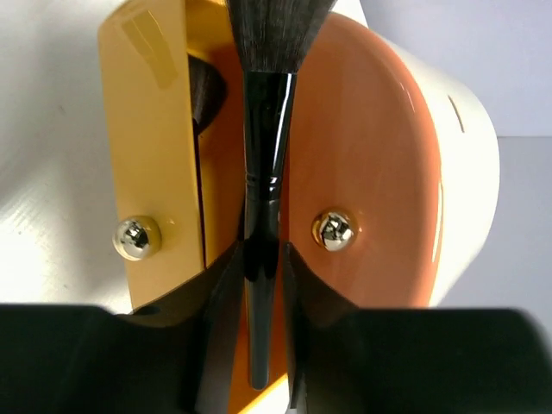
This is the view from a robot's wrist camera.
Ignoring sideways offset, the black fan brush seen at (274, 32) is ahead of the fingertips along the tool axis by 0.7 inches.
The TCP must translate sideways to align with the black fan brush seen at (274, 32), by 0.2 inches right.
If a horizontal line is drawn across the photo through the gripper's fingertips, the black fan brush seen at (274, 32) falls above it.
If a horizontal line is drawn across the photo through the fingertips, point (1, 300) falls below it.
